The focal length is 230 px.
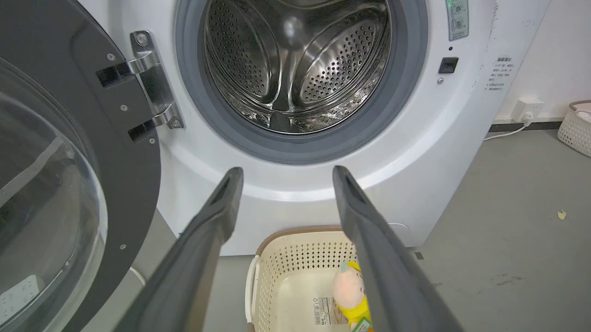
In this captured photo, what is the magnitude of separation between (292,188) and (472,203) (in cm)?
63.7

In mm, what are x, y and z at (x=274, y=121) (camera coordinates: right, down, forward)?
(-38, -81, 468)

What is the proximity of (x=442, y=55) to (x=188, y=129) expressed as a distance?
0.396 m

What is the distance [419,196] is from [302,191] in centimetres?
23.7

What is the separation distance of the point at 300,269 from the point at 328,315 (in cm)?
11.4

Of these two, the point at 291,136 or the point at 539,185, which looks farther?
the point at 539,185

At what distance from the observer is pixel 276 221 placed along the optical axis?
495 mm

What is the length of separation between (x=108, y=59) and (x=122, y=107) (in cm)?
5.4

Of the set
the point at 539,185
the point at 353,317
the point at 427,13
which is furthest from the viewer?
the point at 539,185

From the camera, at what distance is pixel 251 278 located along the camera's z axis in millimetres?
401

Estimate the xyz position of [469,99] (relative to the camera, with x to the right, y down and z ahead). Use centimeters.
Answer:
(25.9, -9.0, 32.3)

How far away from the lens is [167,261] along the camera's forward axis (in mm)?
64

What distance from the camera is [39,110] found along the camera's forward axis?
8.04 inches

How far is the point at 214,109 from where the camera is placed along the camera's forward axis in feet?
1.154

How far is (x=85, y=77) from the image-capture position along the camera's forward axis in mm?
227

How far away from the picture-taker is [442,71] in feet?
1.042

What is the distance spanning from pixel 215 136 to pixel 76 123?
0.181m

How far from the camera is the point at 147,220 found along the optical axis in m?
0.340

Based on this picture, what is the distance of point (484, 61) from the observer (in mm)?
290

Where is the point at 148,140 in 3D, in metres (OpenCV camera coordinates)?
(-0.198, -0.027, 0.309)

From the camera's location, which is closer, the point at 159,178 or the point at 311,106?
the point at 159,178

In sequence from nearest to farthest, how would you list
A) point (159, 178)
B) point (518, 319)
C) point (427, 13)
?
point (427, 13), point (159, 178), point (518, 319)

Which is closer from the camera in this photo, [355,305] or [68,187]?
[68,187]
